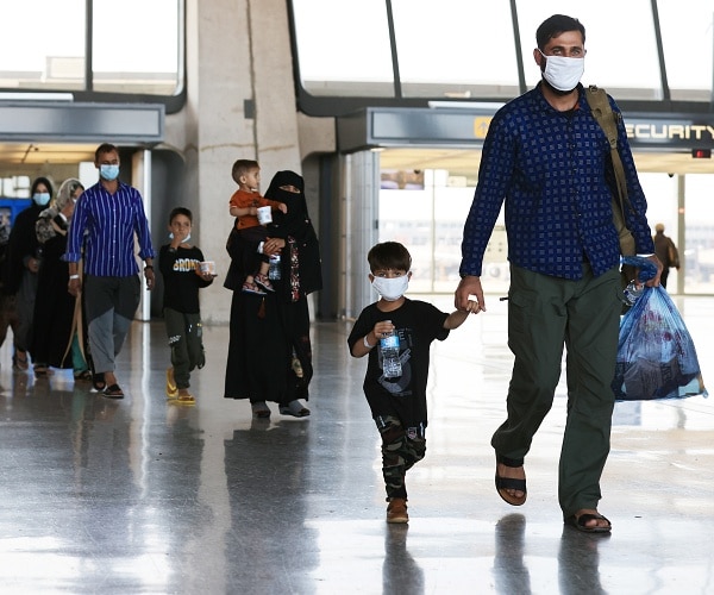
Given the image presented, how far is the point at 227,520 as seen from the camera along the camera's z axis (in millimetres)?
5273

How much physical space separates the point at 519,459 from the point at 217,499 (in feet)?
3.91

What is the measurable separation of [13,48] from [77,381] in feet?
37.1

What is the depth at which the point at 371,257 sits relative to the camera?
5430 mm

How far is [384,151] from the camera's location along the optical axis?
22.6 metres

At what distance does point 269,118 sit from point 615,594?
1620cm

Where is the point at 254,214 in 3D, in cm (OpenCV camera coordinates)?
(-60, -48, 865)

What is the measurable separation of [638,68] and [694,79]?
95 centimetres

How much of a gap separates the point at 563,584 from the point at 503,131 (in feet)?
5.52

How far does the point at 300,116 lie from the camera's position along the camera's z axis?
2100cm

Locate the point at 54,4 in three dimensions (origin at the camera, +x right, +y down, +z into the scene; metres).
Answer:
(-4.33, -4.19, 21.22)

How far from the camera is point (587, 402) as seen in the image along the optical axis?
17.0ft

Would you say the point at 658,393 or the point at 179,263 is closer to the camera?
the point at 658,393

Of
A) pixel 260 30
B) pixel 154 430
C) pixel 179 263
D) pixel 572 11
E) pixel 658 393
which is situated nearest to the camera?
pixel 658 393

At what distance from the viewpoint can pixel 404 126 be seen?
760 inches

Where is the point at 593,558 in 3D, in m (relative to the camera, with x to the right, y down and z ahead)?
(0.73, 0.81, 4.59)

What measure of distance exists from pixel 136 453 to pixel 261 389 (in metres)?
1.64

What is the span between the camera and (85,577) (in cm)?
431

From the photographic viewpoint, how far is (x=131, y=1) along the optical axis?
21297 millimetres

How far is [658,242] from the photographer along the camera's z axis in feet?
88.2

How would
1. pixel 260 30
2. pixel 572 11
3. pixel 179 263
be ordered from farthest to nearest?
1. pixel 572 11
2. pixel 260 30
3. pixel 179 263

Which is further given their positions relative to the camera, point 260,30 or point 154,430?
point 260,30

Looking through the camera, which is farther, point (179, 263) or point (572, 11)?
point (572, 11)
